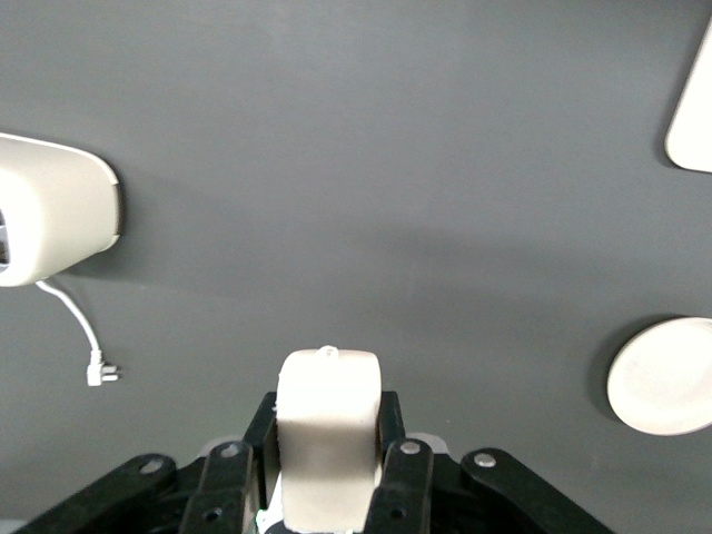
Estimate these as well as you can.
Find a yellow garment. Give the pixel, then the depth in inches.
no yellow garment visible
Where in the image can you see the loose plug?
(104, 373)
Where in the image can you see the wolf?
not found
